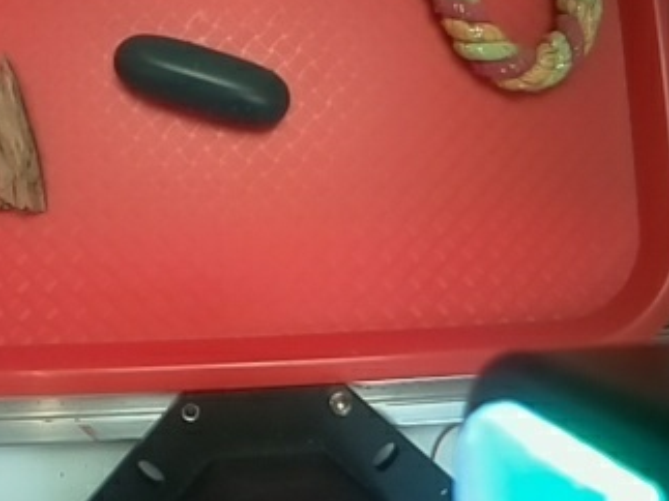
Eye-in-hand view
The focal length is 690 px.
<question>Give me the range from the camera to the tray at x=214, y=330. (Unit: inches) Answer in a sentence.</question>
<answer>The z-distance from the camera to the tray at x=214, y=330 is 10.8 inches.</answer>
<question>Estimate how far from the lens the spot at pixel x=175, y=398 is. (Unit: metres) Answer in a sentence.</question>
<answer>The camera is separated from the spot at pixel x=175, y=398 by 0.270 metres.</answer>
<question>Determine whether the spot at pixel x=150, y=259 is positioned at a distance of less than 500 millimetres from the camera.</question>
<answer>yes</answer>
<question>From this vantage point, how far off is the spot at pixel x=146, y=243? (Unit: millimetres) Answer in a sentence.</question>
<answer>The spot at pixel x=146, y=243 appears at a camera distance of 270 millimetres.</answer>
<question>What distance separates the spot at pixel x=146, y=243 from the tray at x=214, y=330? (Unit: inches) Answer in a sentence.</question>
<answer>A string stretched from the spot at pixel x=146, y=243 to the tray at x=214, y=330 would measure 1.8 inches.</answer>
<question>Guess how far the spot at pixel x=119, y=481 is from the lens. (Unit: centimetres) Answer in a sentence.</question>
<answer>The depth of the spot at pixel x=119, y=481 is 25.1 centimetres.</answer>
